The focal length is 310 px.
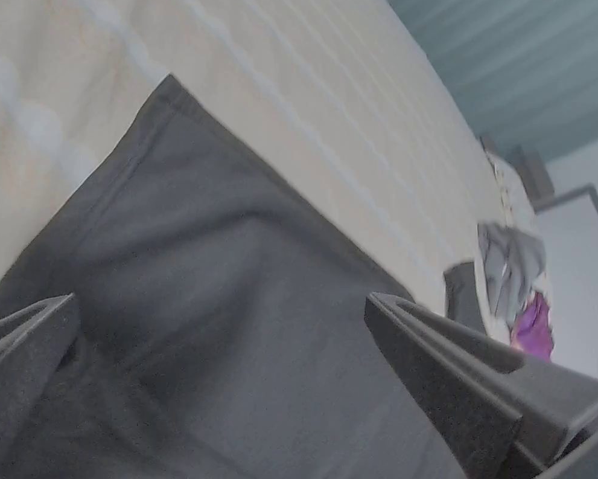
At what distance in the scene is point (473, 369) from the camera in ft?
0.227

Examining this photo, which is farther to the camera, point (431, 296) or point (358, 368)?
point (431, 296)

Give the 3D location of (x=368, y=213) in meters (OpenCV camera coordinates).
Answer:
(0.063, -0.022, 0.291)

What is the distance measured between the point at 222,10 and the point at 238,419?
27.6cm

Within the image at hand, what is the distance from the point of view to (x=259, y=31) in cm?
23.2

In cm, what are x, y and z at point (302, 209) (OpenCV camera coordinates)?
(0.2, -1.9, 20.9)

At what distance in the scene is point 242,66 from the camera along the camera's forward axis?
203 mm

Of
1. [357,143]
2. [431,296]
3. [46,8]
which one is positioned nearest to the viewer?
[46,8]

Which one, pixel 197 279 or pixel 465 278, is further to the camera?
pixel 465 278

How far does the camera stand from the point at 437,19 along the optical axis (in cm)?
118.0

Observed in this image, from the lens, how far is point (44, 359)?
7.1 cm

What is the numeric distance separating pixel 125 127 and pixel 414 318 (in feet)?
0.466

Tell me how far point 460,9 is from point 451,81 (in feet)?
1.219

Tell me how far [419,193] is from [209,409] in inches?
14.68

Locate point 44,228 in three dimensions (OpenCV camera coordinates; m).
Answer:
(-0.094, 0.001, 0.095)

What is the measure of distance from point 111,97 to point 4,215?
7.7cm

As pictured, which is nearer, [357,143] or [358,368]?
[358,368]

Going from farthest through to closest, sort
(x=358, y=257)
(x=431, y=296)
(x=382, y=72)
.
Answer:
1. (x=382, y=72)
2. (x=431, y=296)
3. (x=358, y=257)

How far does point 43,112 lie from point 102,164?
0.119ft

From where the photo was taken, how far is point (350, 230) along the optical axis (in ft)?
0.850

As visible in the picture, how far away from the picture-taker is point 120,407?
10.7cm

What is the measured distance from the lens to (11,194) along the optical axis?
8.6 cm

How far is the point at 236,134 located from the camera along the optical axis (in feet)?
0.582
